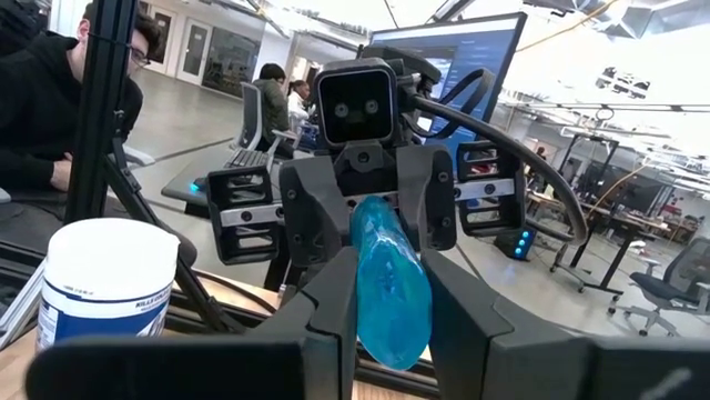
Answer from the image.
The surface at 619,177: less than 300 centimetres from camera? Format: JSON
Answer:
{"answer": false}
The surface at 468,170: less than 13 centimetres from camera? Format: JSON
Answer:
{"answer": false}
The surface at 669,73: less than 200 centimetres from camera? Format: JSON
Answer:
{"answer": false}
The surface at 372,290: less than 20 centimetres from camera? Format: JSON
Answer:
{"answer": true}
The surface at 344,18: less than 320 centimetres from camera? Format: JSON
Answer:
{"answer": false}
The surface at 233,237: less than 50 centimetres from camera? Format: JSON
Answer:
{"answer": true}
